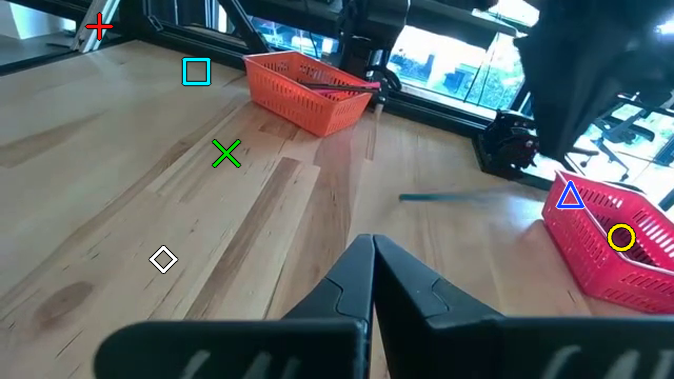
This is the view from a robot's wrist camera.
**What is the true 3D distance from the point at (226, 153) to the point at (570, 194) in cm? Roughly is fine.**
Best guess: 36cm.

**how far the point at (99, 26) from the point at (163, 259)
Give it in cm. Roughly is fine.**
It's about 43cm.

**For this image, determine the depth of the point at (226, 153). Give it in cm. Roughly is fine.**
36cm.

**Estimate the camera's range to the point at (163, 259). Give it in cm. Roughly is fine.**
Estimated at 23cm.

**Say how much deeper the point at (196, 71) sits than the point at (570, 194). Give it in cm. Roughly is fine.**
About 15cm.

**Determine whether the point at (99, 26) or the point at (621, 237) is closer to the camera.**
That's the point at (621, 237).

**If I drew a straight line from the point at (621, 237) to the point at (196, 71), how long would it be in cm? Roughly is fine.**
~60cm

